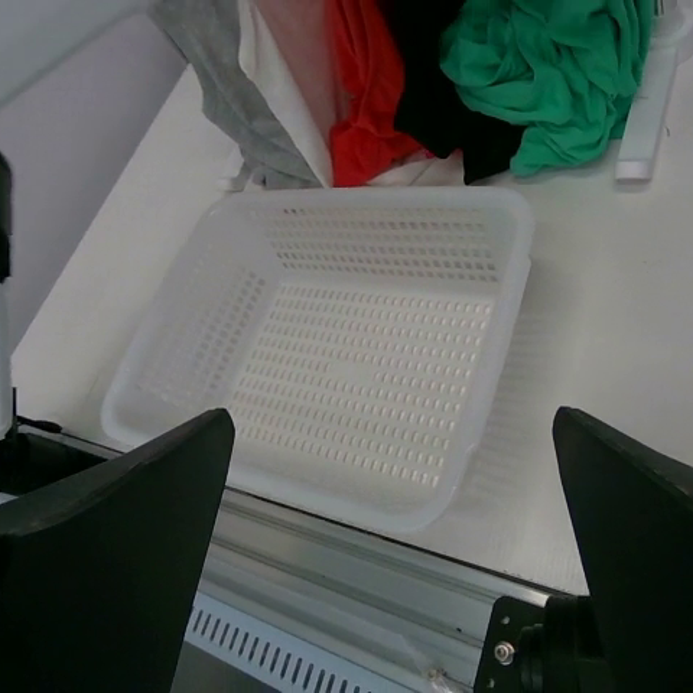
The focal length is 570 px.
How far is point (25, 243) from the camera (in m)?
0.850
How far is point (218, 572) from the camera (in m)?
0.490
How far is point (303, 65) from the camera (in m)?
0.557
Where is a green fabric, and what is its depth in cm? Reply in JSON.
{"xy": [546, 65], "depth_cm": 47.6}
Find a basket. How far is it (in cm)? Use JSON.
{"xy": [344, 318], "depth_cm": 56.9}
